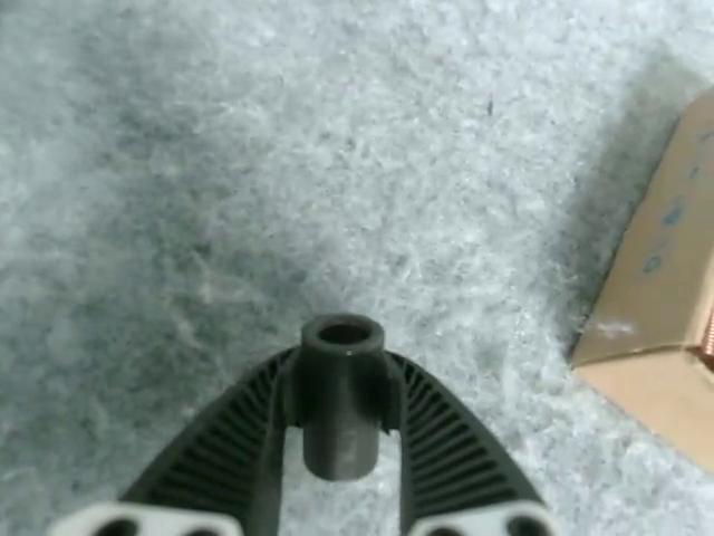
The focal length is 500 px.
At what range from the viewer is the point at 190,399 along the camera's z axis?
0.138m

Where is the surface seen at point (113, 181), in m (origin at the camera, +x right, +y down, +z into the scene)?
(-0.077, -0.026, 0.151)

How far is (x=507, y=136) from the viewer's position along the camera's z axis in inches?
7.85

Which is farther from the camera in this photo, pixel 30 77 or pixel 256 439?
pixel 30 77

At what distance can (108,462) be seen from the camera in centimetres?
12.9

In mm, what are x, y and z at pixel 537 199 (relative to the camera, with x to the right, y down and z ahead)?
(64, -27, 194)

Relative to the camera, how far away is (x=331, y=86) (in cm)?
18.4

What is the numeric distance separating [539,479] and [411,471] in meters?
0.089

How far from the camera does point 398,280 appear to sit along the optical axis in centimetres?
16.6

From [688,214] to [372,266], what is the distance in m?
0.106

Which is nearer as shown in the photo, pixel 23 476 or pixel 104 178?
pixel 23 476

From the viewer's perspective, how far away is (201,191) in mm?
157

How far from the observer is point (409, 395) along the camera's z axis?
0.109 metres

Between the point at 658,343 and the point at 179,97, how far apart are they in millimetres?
163

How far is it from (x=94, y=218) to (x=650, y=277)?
0.173 meters

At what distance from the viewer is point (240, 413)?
0.325 ft

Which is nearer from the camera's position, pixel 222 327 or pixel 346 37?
pixel 222 327

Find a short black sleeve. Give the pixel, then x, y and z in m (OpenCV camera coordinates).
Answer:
(340, 391), at (-0.006, 0.027, 0.111)
